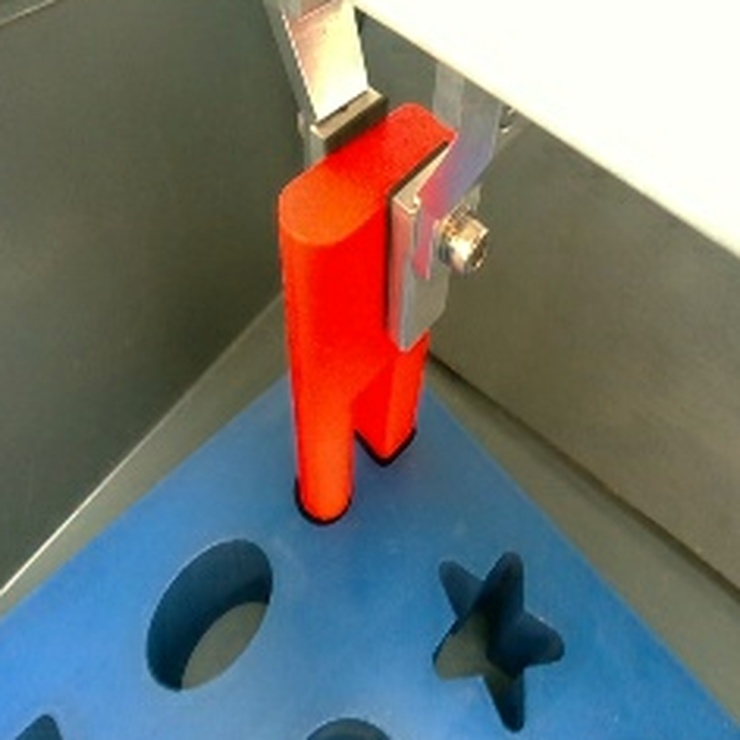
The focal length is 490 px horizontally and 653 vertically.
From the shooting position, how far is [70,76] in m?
0.187

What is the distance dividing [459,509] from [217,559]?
0.304ft

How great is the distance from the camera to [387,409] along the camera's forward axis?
181 mm

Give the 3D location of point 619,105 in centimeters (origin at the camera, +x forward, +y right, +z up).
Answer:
(6.6, 3.3, 2.7)

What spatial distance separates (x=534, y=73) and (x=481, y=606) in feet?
0.579

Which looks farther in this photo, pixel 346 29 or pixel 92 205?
pixel 92 205

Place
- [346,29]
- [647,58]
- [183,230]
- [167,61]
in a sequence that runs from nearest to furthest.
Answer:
[647,58] < [346,29] < [167,61] < [183,230]

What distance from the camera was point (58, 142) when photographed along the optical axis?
18.9 centimetres

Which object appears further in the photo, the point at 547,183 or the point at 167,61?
the point at 547,183

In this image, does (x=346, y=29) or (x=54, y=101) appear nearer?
(x=346, y=29)

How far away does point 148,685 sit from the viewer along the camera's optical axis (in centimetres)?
15.1

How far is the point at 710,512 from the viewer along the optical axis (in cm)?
23.2

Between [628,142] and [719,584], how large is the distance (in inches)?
9.27

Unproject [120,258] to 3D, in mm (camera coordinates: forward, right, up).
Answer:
(221, -114, 38)

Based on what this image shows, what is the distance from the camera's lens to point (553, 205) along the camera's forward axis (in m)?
0.256

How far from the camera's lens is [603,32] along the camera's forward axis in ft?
0.209

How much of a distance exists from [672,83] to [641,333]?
20.4 cm

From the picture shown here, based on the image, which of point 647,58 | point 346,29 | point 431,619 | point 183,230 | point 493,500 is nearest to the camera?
point 647,58

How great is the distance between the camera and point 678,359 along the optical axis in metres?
0.235

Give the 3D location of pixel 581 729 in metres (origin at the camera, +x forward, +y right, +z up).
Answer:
(0.155, 0.068, -0.086)

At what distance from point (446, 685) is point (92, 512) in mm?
175

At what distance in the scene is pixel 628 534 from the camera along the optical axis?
0.805ft
